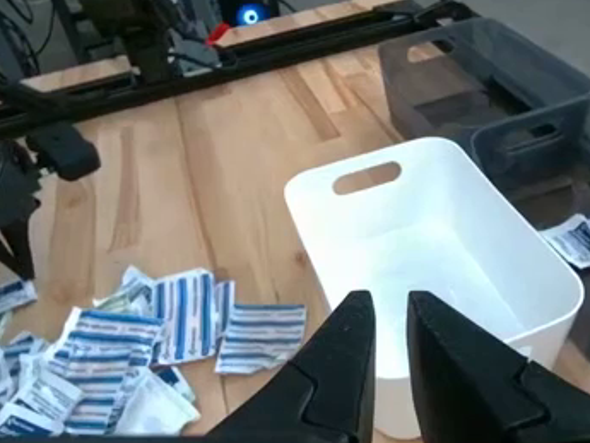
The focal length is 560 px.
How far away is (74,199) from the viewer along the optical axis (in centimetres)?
60.0

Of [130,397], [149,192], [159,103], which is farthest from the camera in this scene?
[159,103]

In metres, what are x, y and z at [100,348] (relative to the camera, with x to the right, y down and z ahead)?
(-0.142, 0.093, 0.421)

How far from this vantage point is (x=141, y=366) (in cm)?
40.1

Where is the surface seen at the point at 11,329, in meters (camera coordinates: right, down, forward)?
(-0.227, 0.087, 0.467)

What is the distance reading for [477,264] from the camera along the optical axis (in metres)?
0.424

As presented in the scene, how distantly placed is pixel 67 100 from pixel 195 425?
520 mm

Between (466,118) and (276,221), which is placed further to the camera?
(466,118)

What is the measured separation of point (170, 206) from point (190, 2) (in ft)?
5.684

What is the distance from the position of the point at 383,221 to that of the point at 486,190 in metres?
0.101

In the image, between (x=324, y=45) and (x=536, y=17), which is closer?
(x=324, y=45)

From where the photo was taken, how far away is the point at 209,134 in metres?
0.656

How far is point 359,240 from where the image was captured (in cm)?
46.4

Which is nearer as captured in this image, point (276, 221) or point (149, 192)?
point (276, 221)

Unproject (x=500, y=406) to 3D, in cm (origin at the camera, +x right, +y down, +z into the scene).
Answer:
(2.4, 2.1, 6.1)

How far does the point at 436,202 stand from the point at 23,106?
544 millimetres

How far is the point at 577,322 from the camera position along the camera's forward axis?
1.113 ft

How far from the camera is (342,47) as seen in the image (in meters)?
0.767

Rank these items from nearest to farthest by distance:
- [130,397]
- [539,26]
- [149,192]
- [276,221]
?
[130,397], [276,221], [149,192], [539,26]

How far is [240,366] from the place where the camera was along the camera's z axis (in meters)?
0.392

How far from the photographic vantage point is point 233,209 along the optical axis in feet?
1.769

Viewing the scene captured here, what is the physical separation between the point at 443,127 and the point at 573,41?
2435 mm

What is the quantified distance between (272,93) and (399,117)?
19.0cm
